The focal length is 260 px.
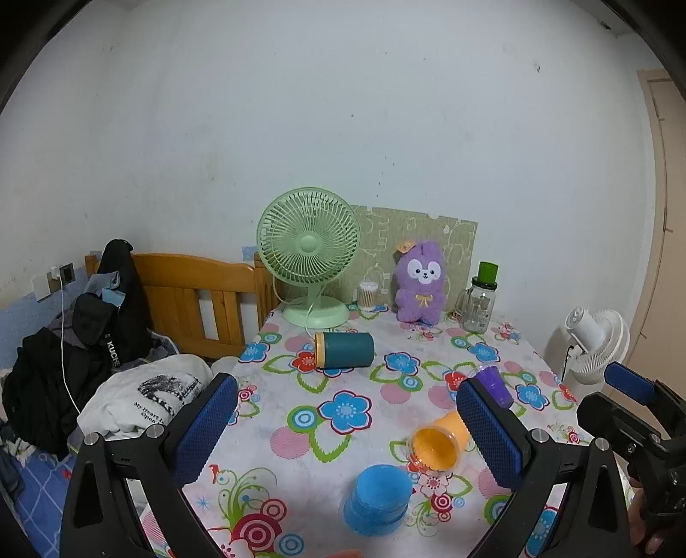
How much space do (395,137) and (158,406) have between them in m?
0.858

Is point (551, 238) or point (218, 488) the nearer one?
point (218, 488)

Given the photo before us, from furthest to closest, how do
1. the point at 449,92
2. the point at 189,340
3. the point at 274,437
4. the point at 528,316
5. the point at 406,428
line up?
1. the point at 189,340
2. the point at 528,316
3. the point at 449,92
4. the point at 406,428
5. the point at 274,437

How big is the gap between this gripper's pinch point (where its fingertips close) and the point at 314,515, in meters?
0.228

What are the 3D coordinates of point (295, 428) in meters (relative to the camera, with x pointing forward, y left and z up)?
(0.347, 0.073, -0.187)

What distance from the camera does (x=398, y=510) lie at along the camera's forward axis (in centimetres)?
17.7

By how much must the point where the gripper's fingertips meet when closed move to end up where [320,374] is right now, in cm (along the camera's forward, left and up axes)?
(34.2, 4.5, -10.2)

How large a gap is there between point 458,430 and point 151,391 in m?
0.582

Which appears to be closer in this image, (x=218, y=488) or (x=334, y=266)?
(x=218, y=488)

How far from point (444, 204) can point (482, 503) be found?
696 mm

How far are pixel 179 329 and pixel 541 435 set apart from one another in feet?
3.370

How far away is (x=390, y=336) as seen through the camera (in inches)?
24.32

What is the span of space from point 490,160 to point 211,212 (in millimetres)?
852

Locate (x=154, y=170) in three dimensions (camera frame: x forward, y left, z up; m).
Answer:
(0.646, 0.656, 0.443)

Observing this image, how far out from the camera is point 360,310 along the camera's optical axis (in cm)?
75.1

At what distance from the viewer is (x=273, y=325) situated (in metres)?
0.631

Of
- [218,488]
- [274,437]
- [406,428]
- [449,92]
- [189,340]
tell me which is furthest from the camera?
[189,340]

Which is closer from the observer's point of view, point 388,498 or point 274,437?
point 388,498

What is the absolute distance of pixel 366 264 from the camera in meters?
0.749

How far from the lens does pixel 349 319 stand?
687 mm

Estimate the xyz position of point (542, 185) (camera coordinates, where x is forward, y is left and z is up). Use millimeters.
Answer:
(607, -626, 364)

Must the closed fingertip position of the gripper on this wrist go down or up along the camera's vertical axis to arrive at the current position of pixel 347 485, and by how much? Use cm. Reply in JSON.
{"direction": "down", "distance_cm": 19.1}

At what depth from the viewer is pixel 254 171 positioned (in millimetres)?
657

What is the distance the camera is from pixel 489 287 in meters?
0.598

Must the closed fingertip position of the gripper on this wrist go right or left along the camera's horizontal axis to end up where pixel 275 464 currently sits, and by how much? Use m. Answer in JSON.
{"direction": "left", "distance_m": 0.090}

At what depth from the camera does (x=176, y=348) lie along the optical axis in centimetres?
83.0

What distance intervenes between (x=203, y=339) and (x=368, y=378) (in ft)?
2.202
